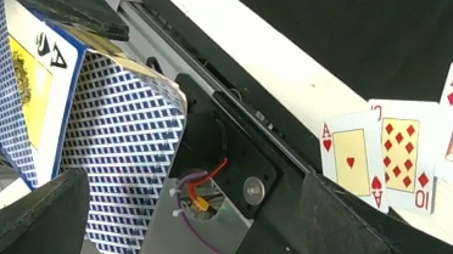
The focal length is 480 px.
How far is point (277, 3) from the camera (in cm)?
49.4
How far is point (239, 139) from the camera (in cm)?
52.2
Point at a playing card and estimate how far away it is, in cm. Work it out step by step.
Location: (408, 122)
Opposite edges: (397, 208), (404, 101)
Span in pixels = √((404 - 397)² + (208 - 101)²) = 107 px
Physical span ≈ 8.9 cm
Distance from the camera = focal length · physical span / span in pixels = 480 · 8.9 / 107 = 39.9 cm
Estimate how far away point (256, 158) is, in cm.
50.2
